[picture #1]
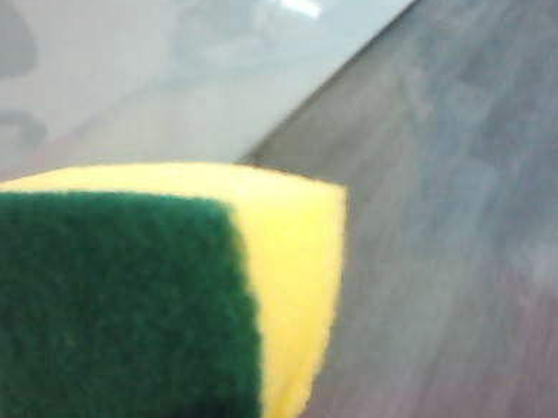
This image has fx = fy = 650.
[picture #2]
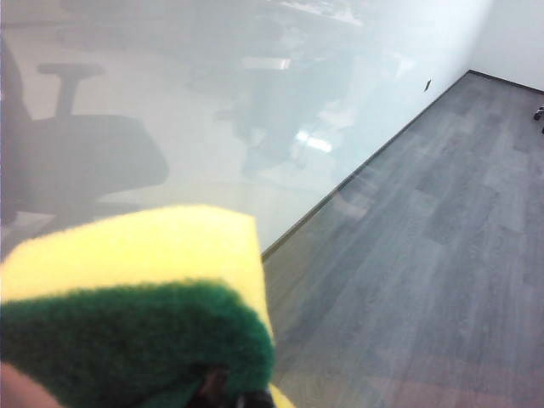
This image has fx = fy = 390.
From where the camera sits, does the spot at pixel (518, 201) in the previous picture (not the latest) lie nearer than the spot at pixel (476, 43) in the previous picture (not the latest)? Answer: yes
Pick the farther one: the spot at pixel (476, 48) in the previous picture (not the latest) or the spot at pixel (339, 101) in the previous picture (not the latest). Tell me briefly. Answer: The spot at pixel (476, 48) in the previous picture (not the latest) sits farther back.
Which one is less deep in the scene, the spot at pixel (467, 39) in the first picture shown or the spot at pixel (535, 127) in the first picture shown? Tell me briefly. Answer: The spot at pixel (535, 127) in the first picture shown is the nearer one.
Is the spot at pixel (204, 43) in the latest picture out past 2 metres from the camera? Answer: no
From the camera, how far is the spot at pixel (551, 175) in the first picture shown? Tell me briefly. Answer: About 2.12 metres.
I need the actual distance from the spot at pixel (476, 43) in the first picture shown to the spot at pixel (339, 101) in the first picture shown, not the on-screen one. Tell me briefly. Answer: Roughly 0.91 metres in a straight line.
